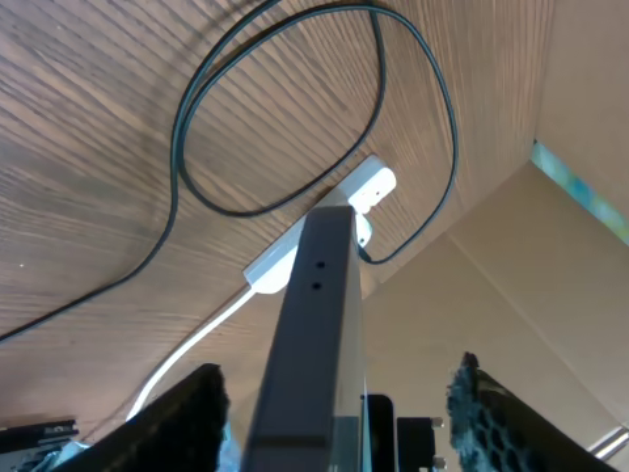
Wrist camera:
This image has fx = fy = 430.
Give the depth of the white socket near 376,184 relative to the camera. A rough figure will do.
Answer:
47 centimetres
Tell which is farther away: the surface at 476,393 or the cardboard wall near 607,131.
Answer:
the cardboard wall near 607,131
